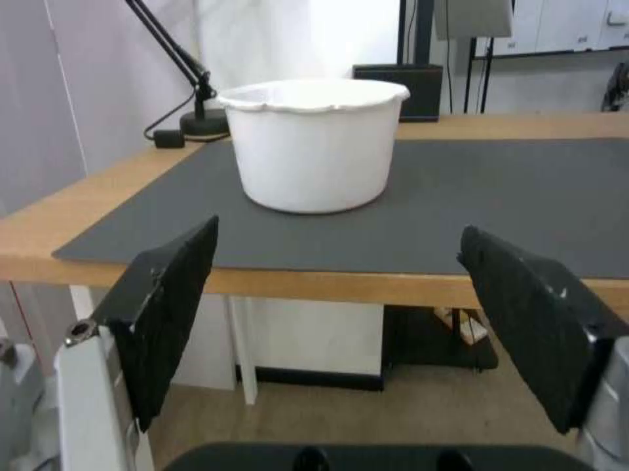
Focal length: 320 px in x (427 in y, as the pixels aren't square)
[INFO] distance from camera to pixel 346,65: 856mm
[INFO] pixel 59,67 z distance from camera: 912mm
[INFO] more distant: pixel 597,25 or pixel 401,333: pixel 597,25
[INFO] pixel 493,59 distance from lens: 2720mm
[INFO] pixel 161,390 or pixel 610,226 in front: pixel 161,390
